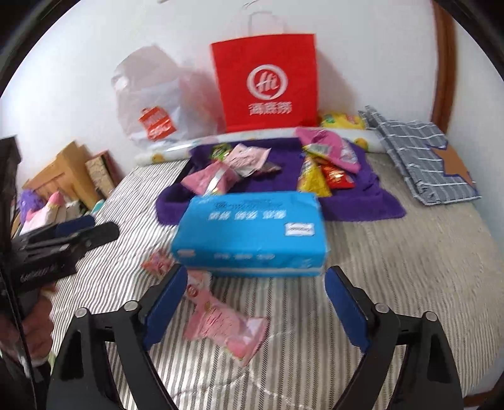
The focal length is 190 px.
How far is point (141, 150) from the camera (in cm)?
45.9
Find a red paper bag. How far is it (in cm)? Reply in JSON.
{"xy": [266, 76], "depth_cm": 34.5}
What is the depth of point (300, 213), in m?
0.19
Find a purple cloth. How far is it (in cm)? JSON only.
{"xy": [363, 202], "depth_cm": 23.1}
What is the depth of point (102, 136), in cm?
56.6
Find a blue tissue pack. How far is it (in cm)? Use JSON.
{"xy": [254, 234], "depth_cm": 18.1}
